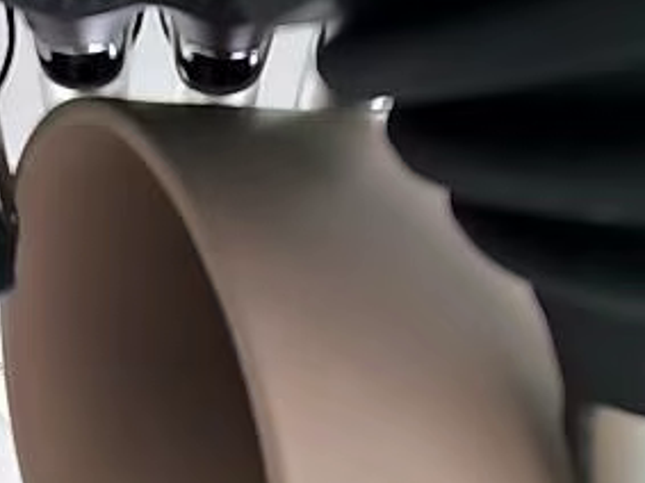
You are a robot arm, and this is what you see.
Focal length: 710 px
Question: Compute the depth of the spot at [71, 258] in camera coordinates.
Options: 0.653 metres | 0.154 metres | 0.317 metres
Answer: 0.154 metres

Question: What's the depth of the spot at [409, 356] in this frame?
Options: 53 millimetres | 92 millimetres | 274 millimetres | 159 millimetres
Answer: 92 millimetres

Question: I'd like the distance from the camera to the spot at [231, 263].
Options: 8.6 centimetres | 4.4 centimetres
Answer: 8.6 centimetres

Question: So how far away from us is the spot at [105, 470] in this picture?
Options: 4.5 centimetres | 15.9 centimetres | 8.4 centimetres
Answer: 15.9 centimetres

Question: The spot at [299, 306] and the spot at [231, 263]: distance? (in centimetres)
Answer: 1.0 centimetres.

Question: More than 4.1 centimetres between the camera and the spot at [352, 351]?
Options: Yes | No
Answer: Yes

